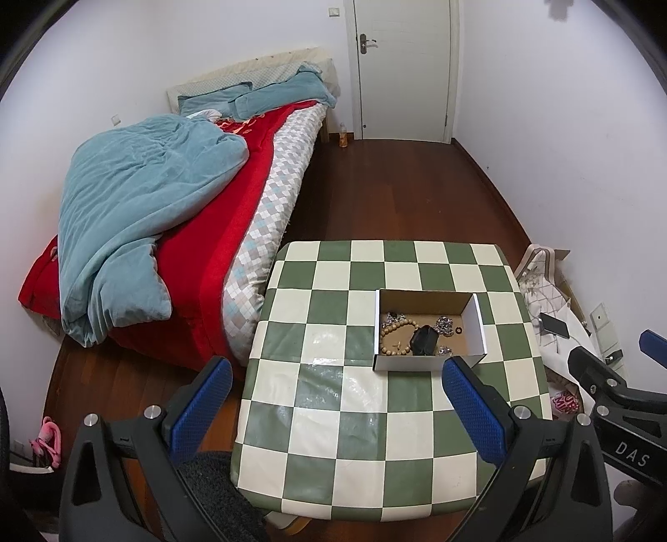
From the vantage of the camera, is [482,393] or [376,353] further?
[376,353]

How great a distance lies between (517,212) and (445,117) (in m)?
1.280

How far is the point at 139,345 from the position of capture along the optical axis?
2.091 feet

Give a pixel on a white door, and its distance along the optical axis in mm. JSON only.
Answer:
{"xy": [402, 69], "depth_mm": 1529}

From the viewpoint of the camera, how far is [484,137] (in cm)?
141.4

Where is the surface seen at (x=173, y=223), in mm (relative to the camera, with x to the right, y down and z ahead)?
(-445, -163, 588)

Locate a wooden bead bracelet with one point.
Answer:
(396,336)

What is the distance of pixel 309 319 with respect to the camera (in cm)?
48.5

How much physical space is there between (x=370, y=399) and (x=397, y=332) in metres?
0.133

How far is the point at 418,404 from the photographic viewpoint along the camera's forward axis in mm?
368

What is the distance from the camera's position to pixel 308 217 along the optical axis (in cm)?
140.3

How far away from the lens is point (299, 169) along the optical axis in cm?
92.8

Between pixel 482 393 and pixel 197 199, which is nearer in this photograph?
pixel 482 393

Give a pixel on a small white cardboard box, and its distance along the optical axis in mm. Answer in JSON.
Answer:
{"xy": [475, 321], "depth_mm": 387}

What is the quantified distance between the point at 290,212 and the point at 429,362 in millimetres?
607

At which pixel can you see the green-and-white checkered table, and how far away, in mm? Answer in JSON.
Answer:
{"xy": [334, 400], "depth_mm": 385}

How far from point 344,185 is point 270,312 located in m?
1.317

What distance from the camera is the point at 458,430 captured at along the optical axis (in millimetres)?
328

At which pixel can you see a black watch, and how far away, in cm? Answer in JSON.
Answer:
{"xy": [423, 340], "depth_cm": 40.8}

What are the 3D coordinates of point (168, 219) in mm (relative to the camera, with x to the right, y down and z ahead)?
(-447, -171, 565)

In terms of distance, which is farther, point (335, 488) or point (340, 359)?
point (340, 359)

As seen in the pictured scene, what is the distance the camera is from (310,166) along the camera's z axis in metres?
1.813
